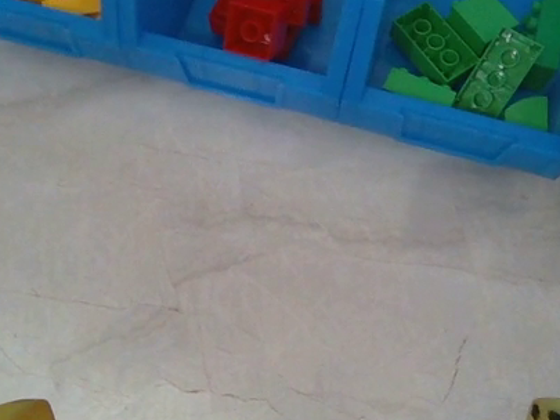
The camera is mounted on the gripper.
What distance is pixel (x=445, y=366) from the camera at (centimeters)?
34.6
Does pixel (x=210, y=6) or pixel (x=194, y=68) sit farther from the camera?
pixel (x=210, y=6)
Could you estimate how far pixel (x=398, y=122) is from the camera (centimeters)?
35.2
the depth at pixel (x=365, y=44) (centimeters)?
32.3
